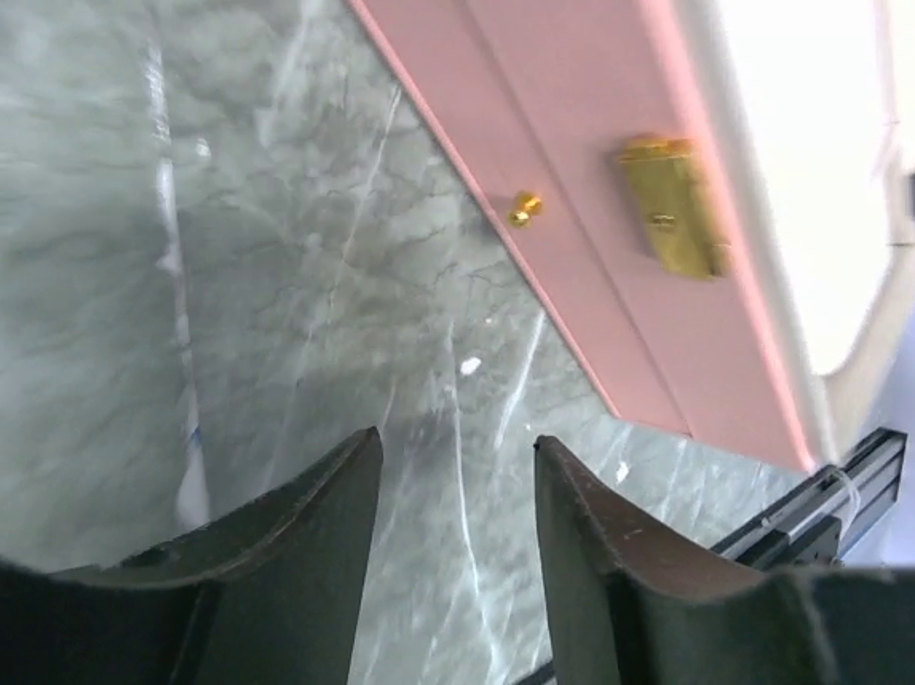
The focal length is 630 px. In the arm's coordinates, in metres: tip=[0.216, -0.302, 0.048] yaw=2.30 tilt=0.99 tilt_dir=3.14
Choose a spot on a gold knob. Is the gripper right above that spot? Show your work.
Gold knob: at (526, 201)
Going straight down, the gripper lands at: (367, 416)
Error right in the image ≈ 0.033 m
Error up in the image ≈ 0.058 m
Image right, in the arm's axes = (cos(yaw), sin(yaw)) = (cos(2.30), sin(2.30)) = (-0.666, 0.746)
Image up, in the arm's axes = (-sin(yaw), cos(yaw)) = (-0.746, -0.666)
Move = error right × image right + error up × image up = 0.033 × (-0.666, 0.746) + 0.058 × (-0.746, -0.666) = (-0.065, -0.014) m
New position = tip + move = (0.216, -0.302) + (-0.065, -0.014) = (0.151, -0.316) m
Distance to move = √((-0.065)² + (-0.014)²) = 0.066 m
Lined up (within 0.02 m)? 0.066 ≥ 0.02, so no
